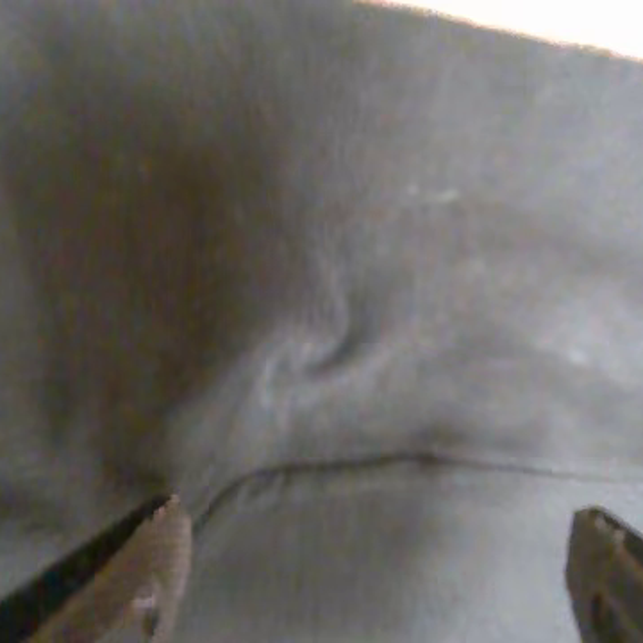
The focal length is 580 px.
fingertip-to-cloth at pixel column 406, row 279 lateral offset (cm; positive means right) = 0.6
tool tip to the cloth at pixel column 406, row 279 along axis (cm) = 5.0
